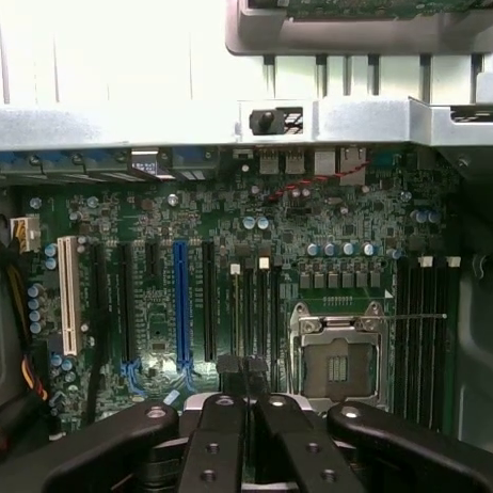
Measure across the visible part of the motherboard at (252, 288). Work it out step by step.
True size ~ 31.0 cm
Endpoints: (28, 293), (444, 284)
Size in the image = sqrt((444 - 28)**2 + (293 - 284)**2) = 416 px
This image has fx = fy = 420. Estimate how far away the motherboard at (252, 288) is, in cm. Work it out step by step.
Depth = focal length * true size / size in the image = 420 * 31.0 / 416 = 31.3 cm
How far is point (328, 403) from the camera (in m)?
0.319
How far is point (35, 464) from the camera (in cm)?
7.9
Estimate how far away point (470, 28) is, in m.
0.297
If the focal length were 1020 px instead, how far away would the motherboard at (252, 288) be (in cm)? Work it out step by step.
Depth = focal length * true size / size in the image = 1020 * 31.0 / 416 = 76.0 cm
